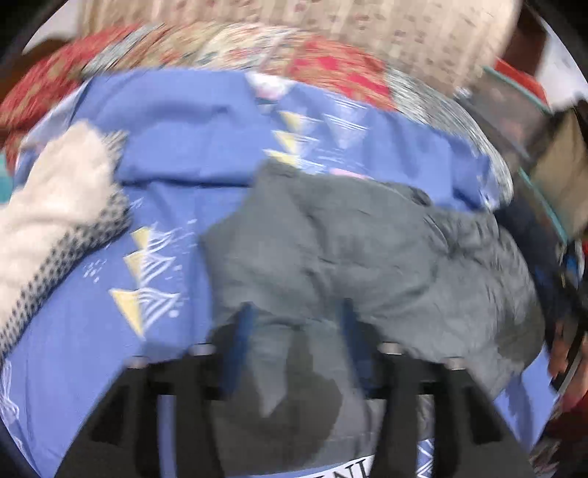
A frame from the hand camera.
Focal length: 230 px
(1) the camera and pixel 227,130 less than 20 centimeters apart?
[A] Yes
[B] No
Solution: B
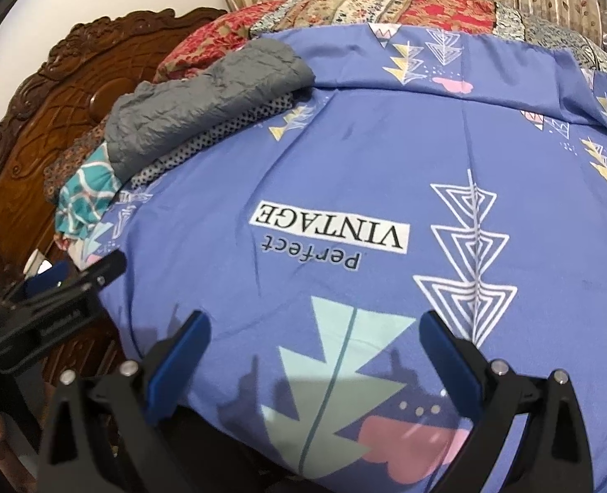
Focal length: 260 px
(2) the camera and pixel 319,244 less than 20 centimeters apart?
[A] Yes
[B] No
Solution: B
